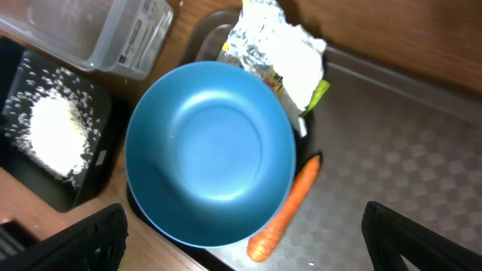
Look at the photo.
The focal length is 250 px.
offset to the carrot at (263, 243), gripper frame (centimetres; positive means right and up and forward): [2.6, -14.4, 11.8]
